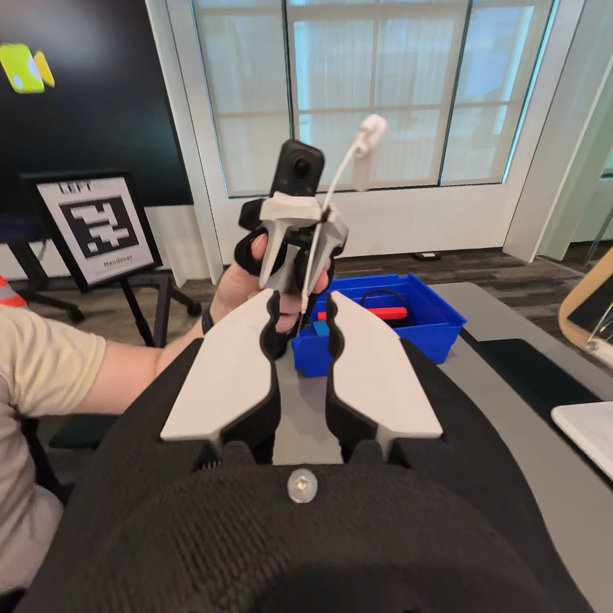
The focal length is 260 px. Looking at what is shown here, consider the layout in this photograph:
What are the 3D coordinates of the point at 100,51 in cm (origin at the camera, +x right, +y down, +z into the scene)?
(-79.4, -98.0, 99.0)

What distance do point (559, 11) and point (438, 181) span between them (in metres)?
1.45

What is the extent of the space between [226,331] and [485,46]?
3543 millimetres

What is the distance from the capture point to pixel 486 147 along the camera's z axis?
8.659 ft

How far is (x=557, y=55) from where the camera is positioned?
89.42 inches

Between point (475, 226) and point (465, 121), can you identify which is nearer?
point (465, 121)

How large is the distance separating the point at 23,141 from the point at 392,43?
8.941 feet

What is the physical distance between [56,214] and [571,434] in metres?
1.12

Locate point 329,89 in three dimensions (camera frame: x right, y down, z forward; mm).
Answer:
(204, -1965, 2326)

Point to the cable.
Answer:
[333,186]

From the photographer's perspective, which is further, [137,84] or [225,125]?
[225,125]

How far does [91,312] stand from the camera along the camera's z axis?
2196mm

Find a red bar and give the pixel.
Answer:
(381, 312)

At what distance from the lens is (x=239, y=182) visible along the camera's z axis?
8.606 feet

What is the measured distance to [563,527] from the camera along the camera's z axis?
27.1 centimetres

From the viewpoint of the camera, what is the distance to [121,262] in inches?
31.67

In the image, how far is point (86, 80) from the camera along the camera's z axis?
1027 millimetres

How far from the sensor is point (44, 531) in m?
0.34

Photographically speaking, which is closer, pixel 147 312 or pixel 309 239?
pixel 309 239
